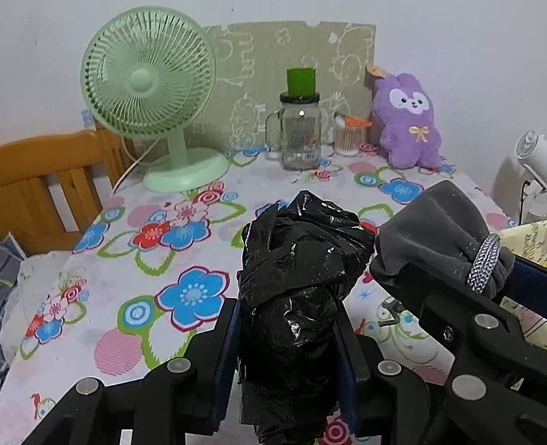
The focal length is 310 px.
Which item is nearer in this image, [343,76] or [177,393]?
[177,393]

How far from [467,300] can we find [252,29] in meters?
0.631

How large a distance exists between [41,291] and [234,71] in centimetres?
57.4

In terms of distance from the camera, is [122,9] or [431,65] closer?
[122,9]

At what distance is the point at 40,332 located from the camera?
0.886ft

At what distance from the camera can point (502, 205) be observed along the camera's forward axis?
0.801 meters

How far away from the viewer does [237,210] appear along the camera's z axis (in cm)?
46.3

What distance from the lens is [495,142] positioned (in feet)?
2.253

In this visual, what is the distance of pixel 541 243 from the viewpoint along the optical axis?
0.230 metres

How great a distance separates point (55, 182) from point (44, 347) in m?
0.581

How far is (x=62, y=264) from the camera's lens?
485 mm

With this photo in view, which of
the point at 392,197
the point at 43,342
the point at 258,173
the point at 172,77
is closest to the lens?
the point at 43,342

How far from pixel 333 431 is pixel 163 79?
1.498 feet

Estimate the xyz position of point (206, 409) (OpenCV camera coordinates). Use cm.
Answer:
(-1.7, 4.5, 6.4)

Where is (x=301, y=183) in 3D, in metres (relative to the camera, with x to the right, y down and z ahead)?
(0.048, -0.066, 0.522)

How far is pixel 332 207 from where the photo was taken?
0.431 feet

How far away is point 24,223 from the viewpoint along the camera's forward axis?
0.704m
